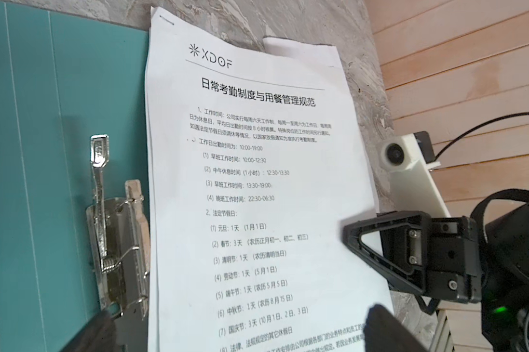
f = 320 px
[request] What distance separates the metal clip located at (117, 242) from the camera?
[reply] 183 mm
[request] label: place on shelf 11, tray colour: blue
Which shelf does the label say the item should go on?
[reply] Shelf 11
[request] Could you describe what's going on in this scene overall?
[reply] A stack of white pages printed mostly in Chinese lies on a teal board and a grey marbled surface, with a metal clip on the board to the left. On the right, a black gripper-like device and a white piece with a round lens reach in over the paper. Pale wooden planks show in the upper right corner.
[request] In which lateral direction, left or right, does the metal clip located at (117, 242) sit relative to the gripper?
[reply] left
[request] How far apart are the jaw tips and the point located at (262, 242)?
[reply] 142 mm
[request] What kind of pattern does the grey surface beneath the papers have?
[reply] It has a marbled, stone-like pattern with streaky veins in different greys.
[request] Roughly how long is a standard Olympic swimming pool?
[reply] 50 metres
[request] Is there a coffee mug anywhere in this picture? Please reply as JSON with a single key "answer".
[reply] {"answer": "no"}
